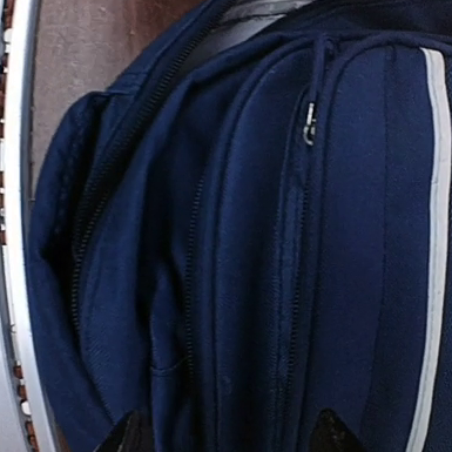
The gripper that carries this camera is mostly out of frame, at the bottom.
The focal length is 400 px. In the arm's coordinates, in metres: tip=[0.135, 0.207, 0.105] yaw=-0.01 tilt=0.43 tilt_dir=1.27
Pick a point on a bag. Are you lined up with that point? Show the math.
Bag: pixel (318, 213)
Going straight down, the gripper lands at: (215, 374)
Error right in the picture ~ 0.034 m
Error up in the picture ~ 0.055 m
Picture right, in the arm's axes = (cos(yaw), sin(yaw)) = (cos(-0.01), sin(-0.01)) = (1.000, -0.010)
Picture up, in the arm's axes = (-sin(yaw), cos(yaw)) = (0.010, 1.000)
Move = error right * picture right + error up * picture up = 0.034 * (1.000, -0.010) + 0.055 * (0.010, 1.000) = (0.035, 0.055) m
Goal = tip + move = (0.135, 0.207) + (0.035, 0.055) = (0.170, 0.262) m
Length of the move = sqrt(0.035**2 + 0.055**2) = 0.065 m
Lined up (within 0.02 m)? 0.065 >= 0.02, so no
